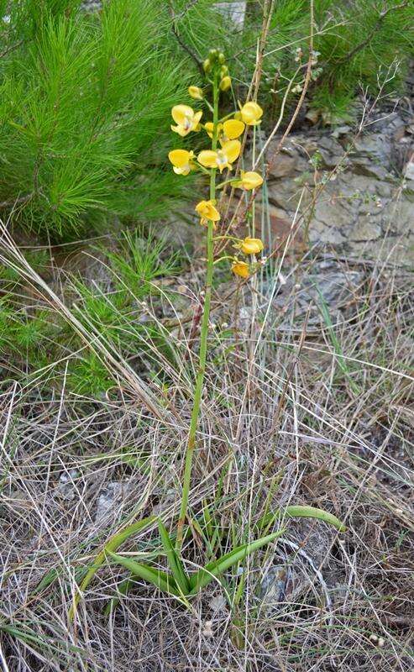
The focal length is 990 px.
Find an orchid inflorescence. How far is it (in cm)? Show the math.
Pixel: (218, 152)
Edge pixels: (210, 51), (237, 275)
Size in the image = sqrt((237 - 210)**2 + (275 - 51)**2) = 226 px
True size ~ 23.6 cm
Distance from the camera = focal length * true size / size in the image = 990 * 23.6 / 226 = 103.4 cm
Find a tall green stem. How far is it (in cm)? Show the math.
Pixel: (203, 336)
Edge pixels: (180, 548), (217, 81)
Size in the image = sqrt((217 - 180)**2 + (548 - 81)**2) = 468 px
True size ~ 53.3 cm
Distance from the camera = focal length * true size / size in the image = 990 * 53.3 / 468 = 112.8 cm
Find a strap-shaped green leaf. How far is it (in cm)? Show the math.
Pixel: (103, 553)
Edge pixels: (69, 618), (149, 516)
Size in the image = sqrt((149 - 69)**2 + (618 - 516)**2) = 130 px
True size ~ 15.4 cm
Distance from the camera = focal length * true size / size in the image = 990 * 15.4 / 130 = 117.3 cm
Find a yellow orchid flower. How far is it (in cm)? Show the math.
Pixel: (221, 156)
Edge pixels: (198, 162), (240, 148)
Size in the image = sqrt((240 - 198)**2 + (162 - 148)**2) = 44 px
True size ~ 4.6 cm
Distance from the camera = focal length * true size / size in the image = 990 * 4.6 / 44 = 103.5 cm
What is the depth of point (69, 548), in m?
1.286
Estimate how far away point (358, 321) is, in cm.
169.6
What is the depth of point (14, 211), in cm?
154.6
